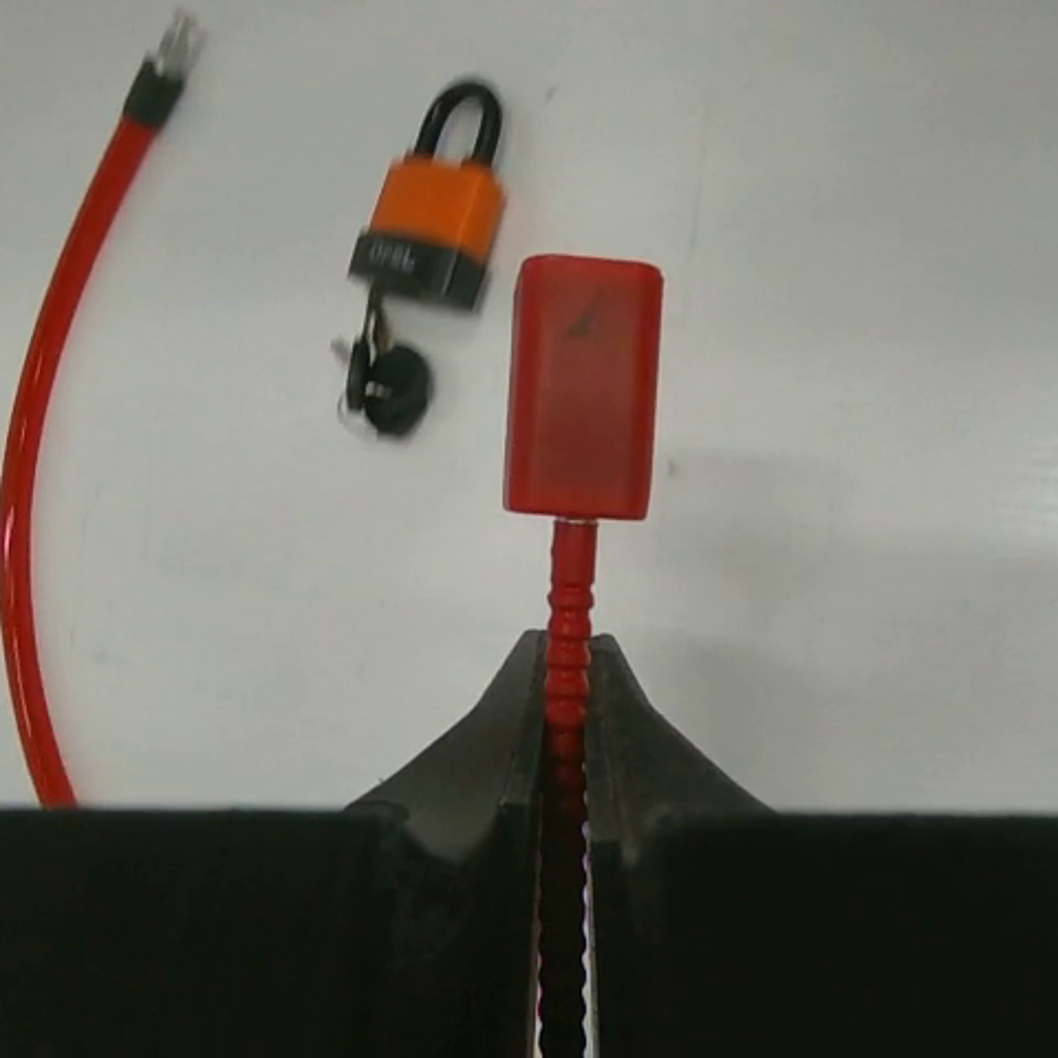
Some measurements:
Looking at the padlock, how wide is it?
Approx. 4.0 centimeters.

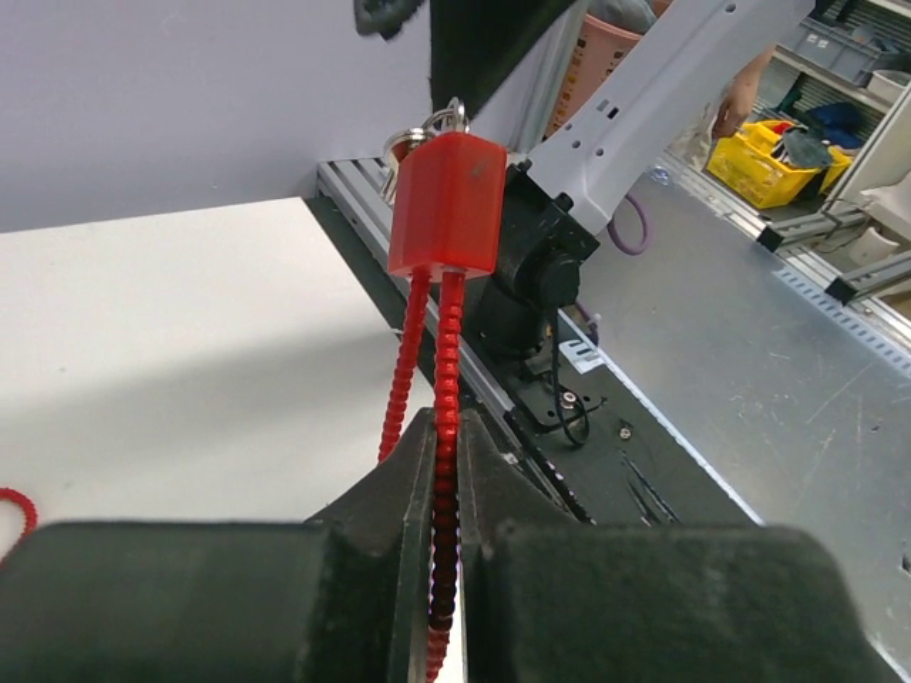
Looking at the red plastic lock, how wide is it?
Approx. 2.6 centimeters.

